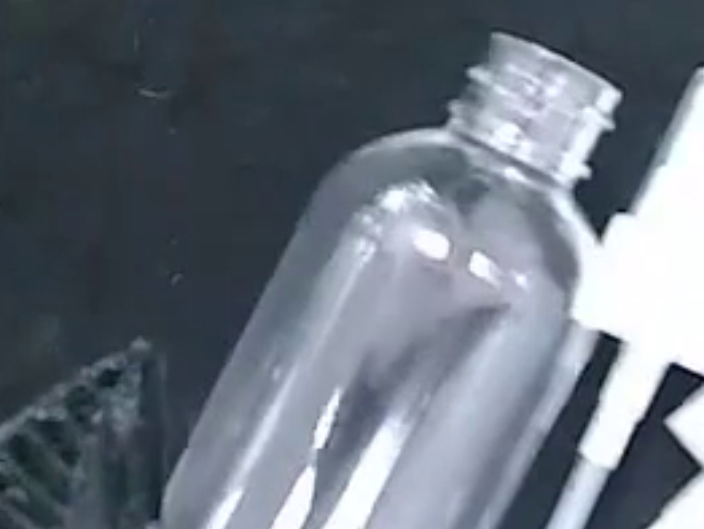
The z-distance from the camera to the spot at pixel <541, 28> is 18cm.
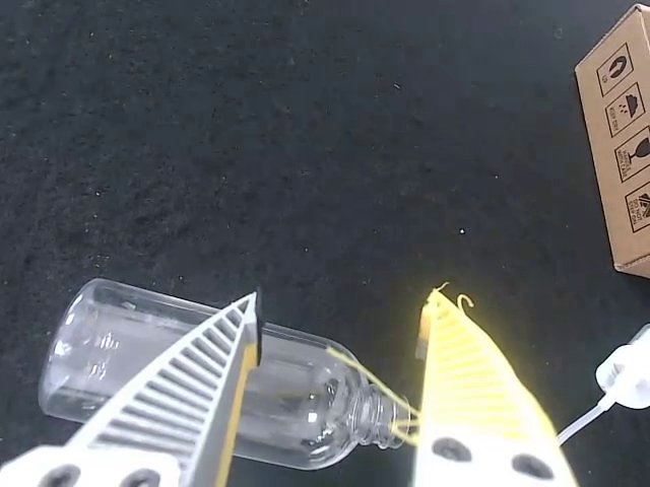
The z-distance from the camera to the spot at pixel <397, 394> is 18cm.
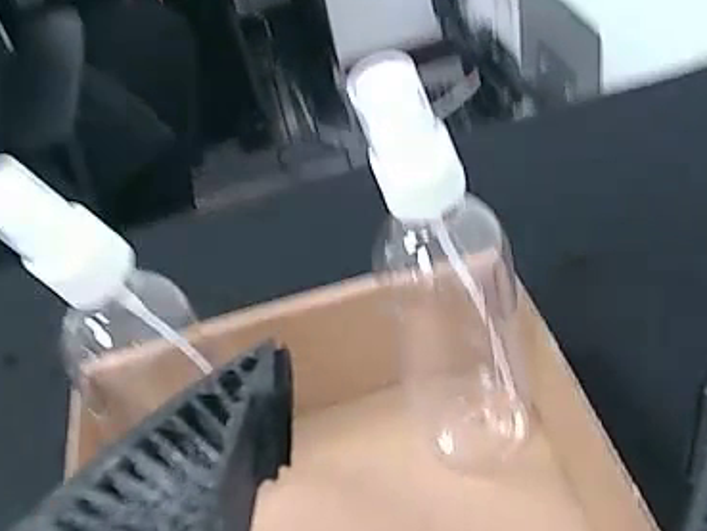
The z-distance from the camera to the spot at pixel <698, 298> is 32cm.
